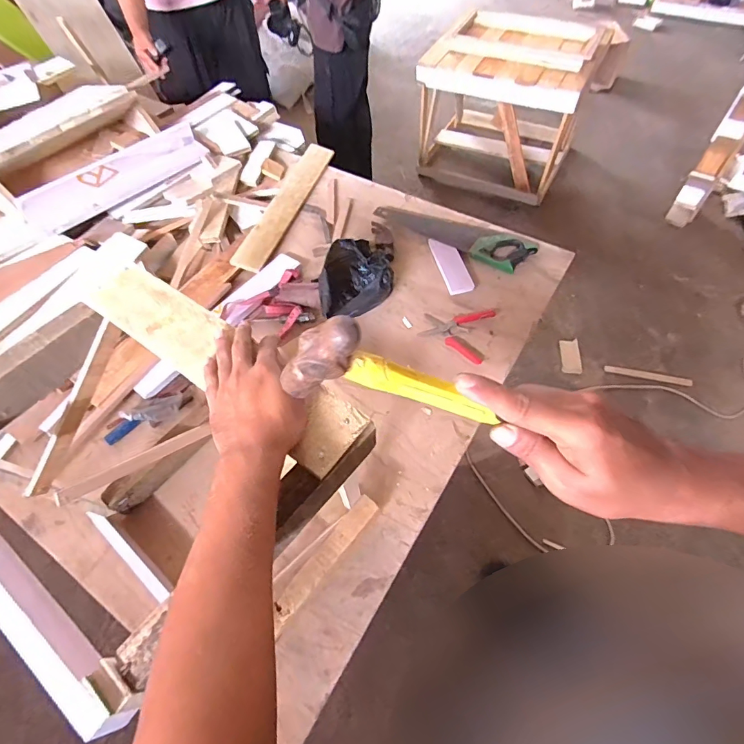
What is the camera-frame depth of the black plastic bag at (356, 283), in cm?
102.4
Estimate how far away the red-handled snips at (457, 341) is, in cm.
100.5
